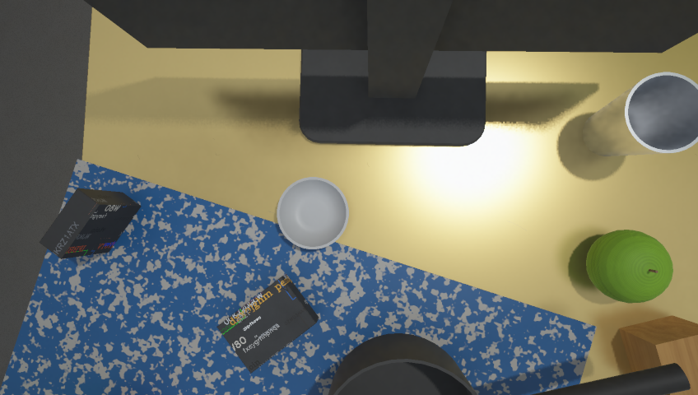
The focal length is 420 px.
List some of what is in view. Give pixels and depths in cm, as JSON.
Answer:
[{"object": "cup", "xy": [650, 118], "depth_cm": 45.0}, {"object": "monitor", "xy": [402, 51], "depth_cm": 35.3}, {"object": "bowl", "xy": [313, 213], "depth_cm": 49.6}, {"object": "box", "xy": [90, 223], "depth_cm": 43.7}]

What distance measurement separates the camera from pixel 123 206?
0.476 meters

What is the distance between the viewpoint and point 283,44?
41.3cm

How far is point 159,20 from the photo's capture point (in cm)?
36.7

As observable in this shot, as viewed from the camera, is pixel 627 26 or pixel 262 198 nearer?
pixel 627 26

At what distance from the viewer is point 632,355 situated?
46.5cm

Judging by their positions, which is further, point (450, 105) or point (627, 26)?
point (450, 105)

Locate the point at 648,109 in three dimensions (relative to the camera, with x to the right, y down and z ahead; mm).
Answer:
(321, -94, 448)

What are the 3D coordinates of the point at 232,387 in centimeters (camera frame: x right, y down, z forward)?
(-13.8, 22.5, 49.6)

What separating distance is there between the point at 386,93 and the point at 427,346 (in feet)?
0.933

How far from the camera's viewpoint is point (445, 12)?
0.284m

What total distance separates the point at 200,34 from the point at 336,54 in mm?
164

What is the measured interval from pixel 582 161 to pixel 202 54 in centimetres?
47.6

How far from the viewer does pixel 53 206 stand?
4.234 feet

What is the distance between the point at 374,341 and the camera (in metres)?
0.471

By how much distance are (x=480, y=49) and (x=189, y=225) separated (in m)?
0.381

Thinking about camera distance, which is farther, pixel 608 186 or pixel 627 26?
pixel 608 186

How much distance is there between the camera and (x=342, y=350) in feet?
1.613
